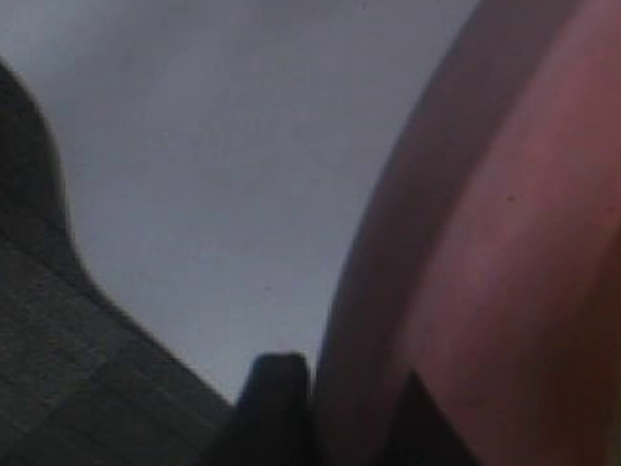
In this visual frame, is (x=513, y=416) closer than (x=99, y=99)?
Yes

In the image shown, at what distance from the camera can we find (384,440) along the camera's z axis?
0.310 feet

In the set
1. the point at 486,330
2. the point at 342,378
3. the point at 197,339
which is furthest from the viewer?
the point at 197,339

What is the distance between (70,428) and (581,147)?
3.763 ft

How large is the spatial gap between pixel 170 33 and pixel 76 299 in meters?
0.925

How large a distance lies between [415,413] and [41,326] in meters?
1.061

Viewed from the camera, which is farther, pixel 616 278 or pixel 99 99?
pixel 99 99

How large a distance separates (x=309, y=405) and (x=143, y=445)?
119.4cm

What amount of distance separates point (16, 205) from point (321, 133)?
0.840 meters

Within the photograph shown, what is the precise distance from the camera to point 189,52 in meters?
0.228

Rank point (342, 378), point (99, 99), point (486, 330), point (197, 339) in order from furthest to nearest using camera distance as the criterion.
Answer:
point (197, 339), point (99, 99), point (486, 330), point (342, 378)

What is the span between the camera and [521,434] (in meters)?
0.132

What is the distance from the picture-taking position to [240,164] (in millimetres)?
247

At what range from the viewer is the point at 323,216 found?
10.32 inches

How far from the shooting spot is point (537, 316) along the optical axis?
12.5 cm

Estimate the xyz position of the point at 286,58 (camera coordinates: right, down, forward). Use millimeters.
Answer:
(-6, -43, 237)

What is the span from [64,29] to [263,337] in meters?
0.104

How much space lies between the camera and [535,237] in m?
0.120

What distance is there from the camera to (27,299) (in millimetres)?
1087

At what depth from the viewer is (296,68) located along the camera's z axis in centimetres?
24.0

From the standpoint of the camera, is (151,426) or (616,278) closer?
(616,278)

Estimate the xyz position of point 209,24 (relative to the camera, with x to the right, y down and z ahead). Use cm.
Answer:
(-2.4, -5.0, 22.6)

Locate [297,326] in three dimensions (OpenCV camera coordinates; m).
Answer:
(-0.004, 0.026, 0.276)
